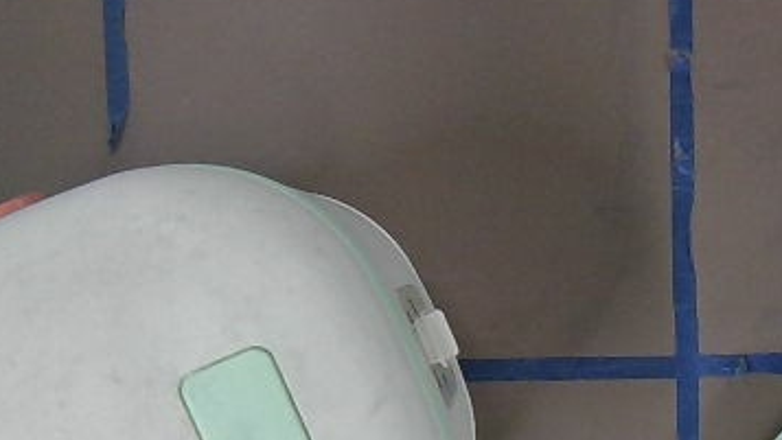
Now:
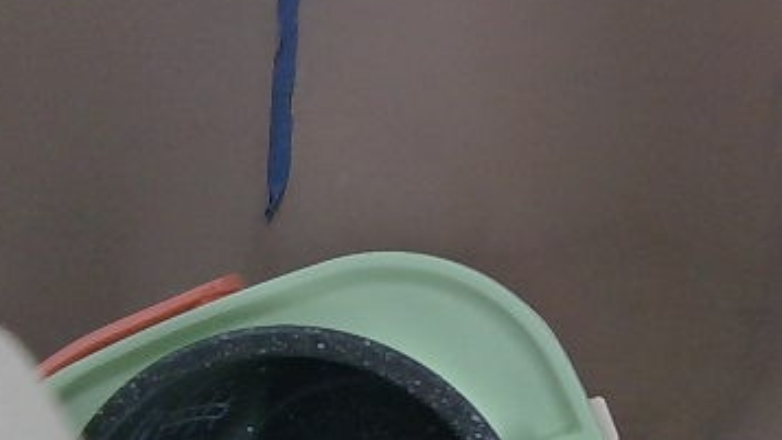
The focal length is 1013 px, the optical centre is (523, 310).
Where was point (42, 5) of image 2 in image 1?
out of view
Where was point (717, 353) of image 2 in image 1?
[575, 254]
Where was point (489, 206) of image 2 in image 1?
[334, 122]
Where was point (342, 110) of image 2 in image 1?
[176, 33]
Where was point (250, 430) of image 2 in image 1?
hidden
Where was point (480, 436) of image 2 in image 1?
moved
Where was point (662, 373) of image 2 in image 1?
[521, 278]
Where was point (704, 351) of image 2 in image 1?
[561, 253]
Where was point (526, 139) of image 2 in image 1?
[367, 49]
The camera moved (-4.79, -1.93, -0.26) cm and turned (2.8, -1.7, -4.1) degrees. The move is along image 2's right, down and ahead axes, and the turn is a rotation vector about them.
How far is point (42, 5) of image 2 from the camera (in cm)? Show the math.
Same point in image 1: out of view, so can't triangulate
Depth by eye ≈ 45.6 cm
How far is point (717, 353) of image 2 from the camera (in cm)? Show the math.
Same point in image 1: (575, 254)
Lens distortion: small
Without the rotation = (575, 254) rotated by (-2.8, 1.7, 4.1) degrees = (607, 308)
Disparity in x = 607 − 717 = -110 px
Pixels from centre = 607 − 523 = 84 px
Depth = (focal length × move right − pixels from centre × move ahead) ÷ disparity = (1013 × (-4.79) − 84 × (-0.26)) ÷ (-110) = (-4852.27 − (-21.84)) ÷ (-110) = -4830.43 ÷ (-110) = 43.9 cm
